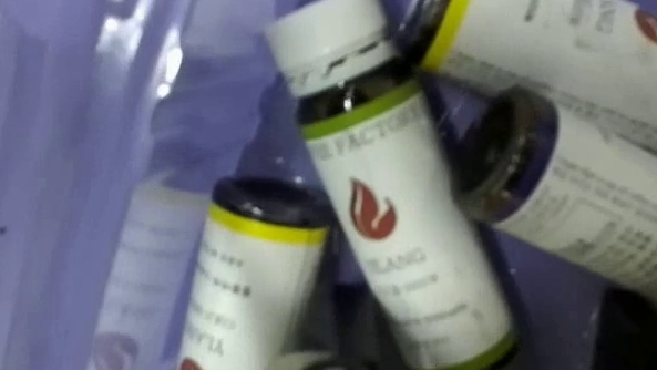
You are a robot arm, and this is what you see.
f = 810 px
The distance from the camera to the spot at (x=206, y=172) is 0.17 meters.
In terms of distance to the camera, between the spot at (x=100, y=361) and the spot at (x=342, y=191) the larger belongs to the spot at (x=100, y=361).
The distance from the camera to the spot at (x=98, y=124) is 0.17 meters.
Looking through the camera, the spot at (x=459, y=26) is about 0.14 meters away.
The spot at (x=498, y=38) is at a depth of 0.14 meters.
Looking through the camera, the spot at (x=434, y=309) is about 0.15 meters away.
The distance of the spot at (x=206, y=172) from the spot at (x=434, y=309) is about 0.06 meters.
